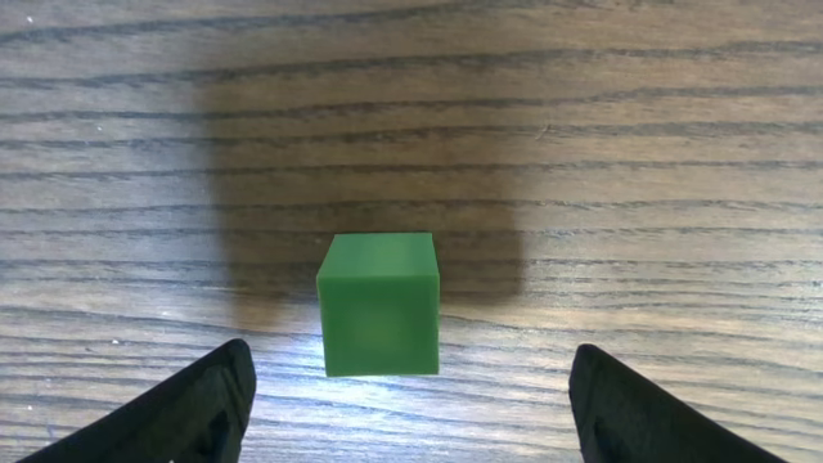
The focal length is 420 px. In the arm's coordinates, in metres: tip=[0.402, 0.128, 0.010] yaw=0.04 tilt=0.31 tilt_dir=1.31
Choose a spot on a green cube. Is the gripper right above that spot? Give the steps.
Green cube: at (379, 305)
Spot straight below the gripper: (414, 360)
Error right in the image ~ -0.006 m
Error up in the image ~ 0.015 m
Image right, in the arm's axes = (cos(yaw), sin(yaw)) = (cos(0.04), sin(0.04)) = (0.999, 0.040)
Image up, in the arm's axes = (-sin(yaw), cos(yaw)) = (-0.040, 0.999)
Move = error right * image right + error up * image up = -0.006 * (0.999, 0.040) + 0.015 * (-0.040, 0.999) = (-0.007, 0.015) m
Target = tip + move = (0.402, 0.128) + (-0.007, 0.015) = (0.395, 0.143) m
Distance to move = sqrt((-0.007)**2 + 0.015**2) = 0.017 m
Lined up (within 0.02 m)? 0.017 < 0.02, so yes
